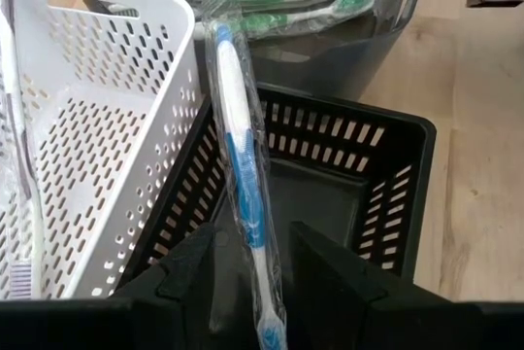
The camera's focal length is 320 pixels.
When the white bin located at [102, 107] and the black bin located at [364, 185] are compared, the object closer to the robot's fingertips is the black bin.
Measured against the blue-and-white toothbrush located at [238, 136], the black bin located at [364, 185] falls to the right in the image.
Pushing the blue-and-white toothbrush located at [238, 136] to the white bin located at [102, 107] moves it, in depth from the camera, farther
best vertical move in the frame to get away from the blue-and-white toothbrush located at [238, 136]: down
